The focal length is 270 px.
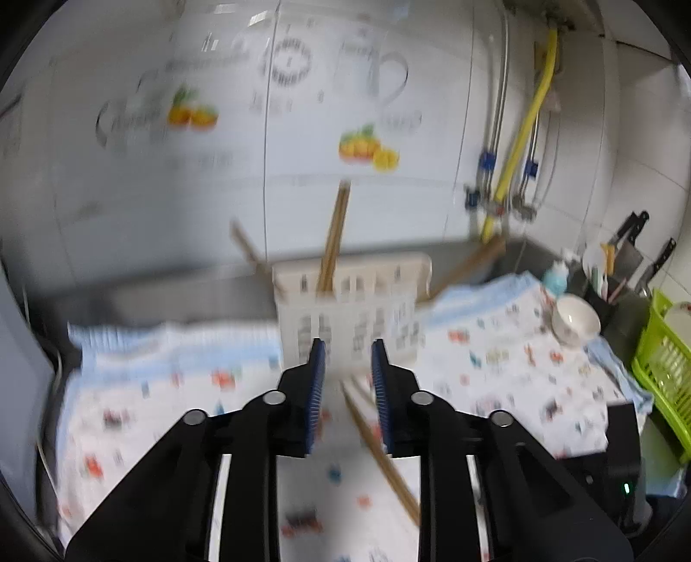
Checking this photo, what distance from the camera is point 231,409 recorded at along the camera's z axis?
10.78 inches

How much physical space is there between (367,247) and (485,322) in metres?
0.27

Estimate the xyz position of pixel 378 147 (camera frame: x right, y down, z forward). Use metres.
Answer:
(0.043, -0.191, 0.350)

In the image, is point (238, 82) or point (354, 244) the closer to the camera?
point (238, 82)

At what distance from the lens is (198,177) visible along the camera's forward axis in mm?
276

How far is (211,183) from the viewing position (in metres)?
0.29

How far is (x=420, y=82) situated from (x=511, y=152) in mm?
273

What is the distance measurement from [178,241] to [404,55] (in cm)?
41.4

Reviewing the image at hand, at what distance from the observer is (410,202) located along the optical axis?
423 millimetres

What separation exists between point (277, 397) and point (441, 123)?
443mm

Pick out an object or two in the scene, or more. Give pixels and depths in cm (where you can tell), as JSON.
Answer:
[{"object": "loose chopsticks", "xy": [380, 454]}, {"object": "yellow hose", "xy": [523, 134], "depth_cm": 36.8}, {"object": "white bowl", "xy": [577, 322]}, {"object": "green basket", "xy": [665, 368]}]

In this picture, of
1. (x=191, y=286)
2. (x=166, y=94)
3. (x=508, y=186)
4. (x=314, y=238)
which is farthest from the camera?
(x=508, y=186)

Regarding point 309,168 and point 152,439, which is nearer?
point 152,439

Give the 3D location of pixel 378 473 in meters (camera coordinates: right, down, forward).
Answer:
(0.033, 0.206, 0.228)

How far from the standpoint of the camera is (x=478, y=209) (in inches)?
19.40

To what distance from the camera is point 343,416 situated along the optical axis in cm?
28.9

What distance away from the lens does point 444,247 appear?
482 millimetres

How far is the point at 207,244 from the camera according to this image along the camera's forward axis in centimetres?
32.5
